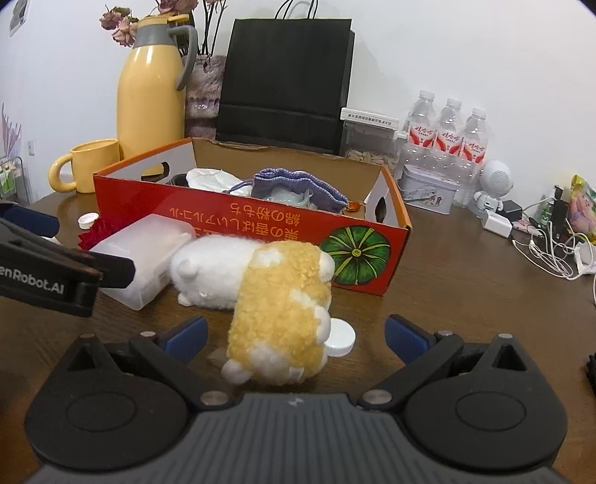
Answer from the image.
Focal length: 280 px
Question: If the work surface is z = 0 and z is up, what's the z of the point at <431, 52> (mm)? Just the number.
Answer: 323

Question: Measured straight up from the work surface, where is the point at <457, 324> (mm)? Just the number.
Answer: 0

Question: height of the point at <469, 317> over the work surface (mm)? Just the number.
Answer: 0

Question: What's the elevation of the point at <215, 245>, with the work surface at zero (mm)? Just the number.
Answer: 48

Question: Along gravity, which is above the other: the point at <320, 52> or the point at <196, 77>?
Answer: point at <320, 52>

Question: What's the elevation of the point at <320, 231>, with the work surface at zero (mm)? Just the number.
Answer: 55

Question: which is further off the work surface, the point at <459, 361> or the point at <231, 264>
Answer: point at <459, 361>

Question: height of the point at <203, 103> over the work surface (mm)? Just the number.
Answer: 128

